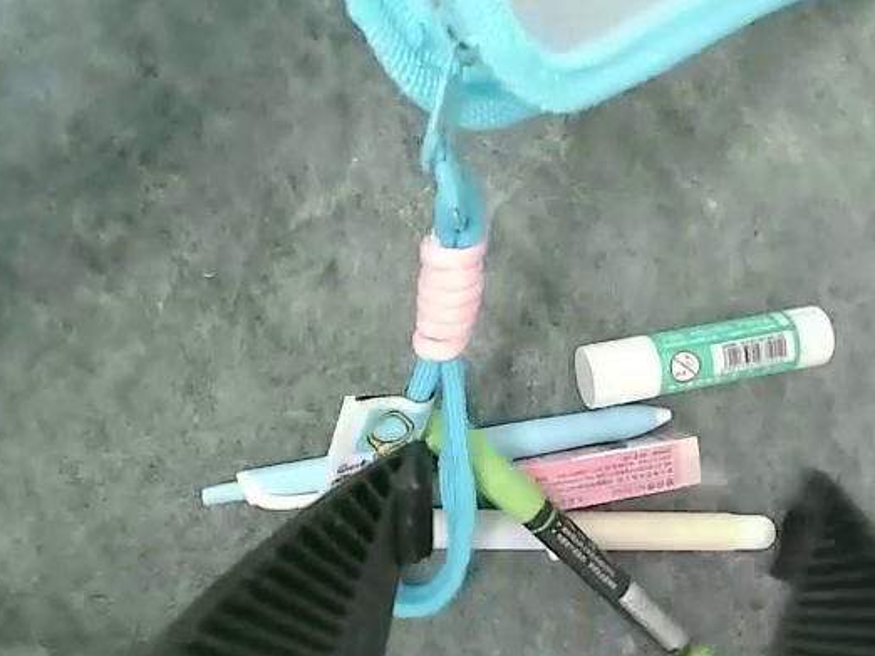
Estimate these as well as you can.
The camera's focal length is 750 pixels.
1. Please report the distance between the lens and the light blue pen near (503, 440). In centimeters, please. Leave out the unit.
23.3
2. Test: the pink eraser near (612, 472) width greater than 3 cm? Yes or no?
no
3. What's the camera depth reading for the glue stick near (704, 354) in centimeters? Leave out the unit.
23.6
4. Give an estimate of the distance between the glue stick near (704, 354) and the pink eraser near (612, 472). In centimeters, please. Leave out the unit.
4.7
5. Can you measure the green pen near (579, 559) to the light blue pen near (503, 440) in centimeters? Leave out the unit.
4.4
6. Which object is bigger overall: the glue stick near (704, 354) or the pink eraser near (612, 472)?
glue stick
